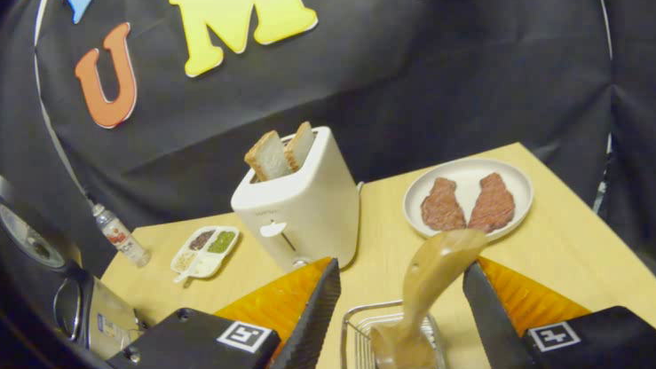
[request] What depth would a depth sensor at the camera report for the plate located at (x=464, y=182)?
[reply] 437 millimetres
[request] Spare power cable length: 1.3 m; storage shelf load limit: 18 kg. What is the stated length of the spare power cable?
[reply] The stated length of the spare power cable is 1.3 m.
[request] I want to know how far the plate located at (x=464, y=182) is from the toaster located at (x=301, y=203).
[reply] 278 millimetres
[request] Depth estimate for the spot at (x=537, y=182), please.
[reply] 363 millimetres
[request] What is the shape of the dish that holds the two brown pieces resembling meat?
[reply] Round.
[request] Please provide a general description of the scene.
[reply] A gripper is positioned over a light wooden table that holds a toaster with bread in it, a dish with two pieces of what appears to be meat, and a small sectioned dish with contents of several colours. A wooden utensil stands in a wire holder between the gripper's fingers. A dark cloth with large, colourful letters hangs behind the table.
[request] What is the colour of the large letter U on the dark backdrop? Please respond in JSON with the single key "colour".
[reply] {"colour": "orange"}
